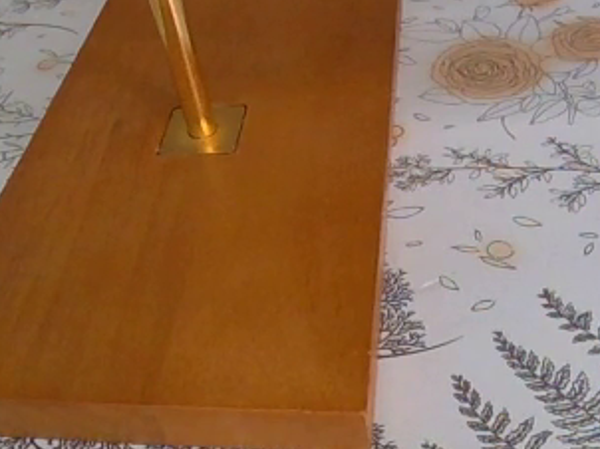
| the point at column 86, row 384 vs the wooden board at column 165, row 243 farther | the wooden board at column 165, row 243 |
| the point at column 412, row 338 camera range | 8.1 inches |
| the point at column 348, row 122 distance from lens | 10.0 inches |
